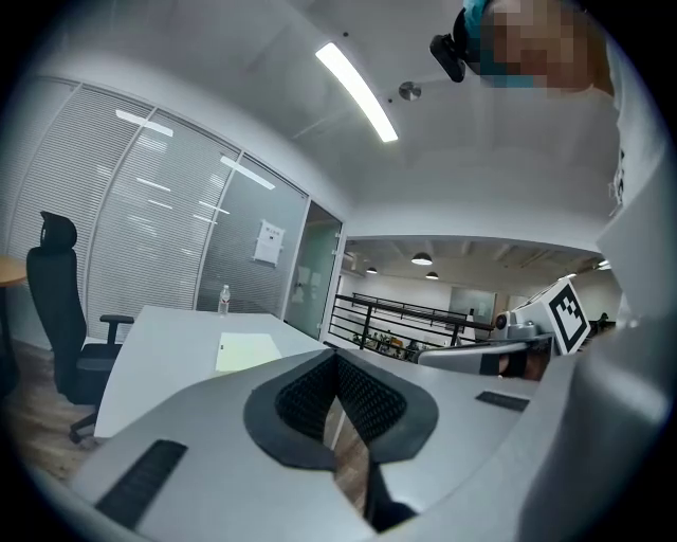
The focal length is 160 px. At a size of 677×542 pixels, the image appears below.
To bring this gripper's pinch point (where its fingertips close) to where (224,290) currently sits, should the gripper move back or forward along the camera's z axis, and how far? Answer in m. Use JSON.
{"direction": "forward", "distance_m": 0.853}

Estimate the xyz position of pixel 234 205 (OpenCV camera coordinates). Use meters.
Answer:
(-1.041, -0.692, 1.432)

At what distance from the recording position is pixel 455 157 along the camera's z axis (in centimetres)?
191.2

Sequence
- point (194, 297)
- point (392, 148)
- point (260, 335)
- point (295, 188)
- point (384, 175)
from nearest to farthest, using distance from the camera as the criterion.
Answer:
point (260, 335) → point (194, 297) → point (295, 188) → point (392, 148) → point (384, 175)

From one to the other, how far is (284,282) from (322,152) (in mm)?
2177

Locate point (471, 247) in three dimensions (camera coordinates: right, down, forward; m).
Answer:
(4.978, -0.913, 4.721)

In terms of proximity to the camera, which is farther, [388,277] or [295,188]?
[388,277]

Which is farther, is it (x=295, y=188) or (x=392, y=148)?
(x=392, y=148)

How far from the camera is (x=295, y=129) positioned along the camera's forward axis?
180.9 cm

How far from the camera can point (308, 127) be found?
179.4 centimetres

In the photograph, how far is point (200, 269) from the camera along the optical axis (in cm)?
123.5

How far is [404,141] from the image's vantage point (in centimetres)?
204.0

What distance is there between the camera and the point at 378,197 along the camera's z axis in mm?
2756

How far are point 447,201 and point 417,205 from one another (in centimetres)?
47.6

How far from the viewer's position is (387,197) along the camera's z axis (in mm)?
2630

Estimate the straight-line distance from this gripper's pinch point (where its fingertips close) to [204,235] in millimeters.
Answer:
1716

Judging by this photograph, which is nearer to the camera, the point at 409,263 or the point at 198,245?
the point at 198,245

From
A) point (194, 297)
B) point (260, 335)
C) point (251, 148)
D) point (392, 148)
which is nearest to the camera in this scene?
point (260, 335)

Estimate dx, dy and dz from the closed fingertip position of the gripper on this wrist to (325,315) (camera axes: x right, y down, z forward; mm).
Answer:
(-169, 719, 2636)

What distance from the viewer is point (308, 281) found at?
102.03 inches

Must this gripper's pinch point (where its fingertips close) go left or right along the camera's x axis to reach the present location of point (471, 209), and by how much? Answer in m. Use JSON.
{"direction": "right", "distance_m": 1.895}

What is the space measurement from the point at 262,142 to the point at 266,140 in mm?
58

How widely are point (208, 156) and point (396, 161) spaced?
9.360 ft

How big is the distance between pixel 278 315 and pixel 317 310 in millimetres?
910

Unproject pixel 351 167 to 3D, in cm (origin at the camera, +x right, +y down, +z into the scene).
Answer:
(35.2, -212.7, 289.2)

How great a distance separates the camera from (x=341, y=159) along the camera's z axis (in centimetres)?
265.4

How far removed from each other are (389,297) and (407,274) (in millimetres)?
1125
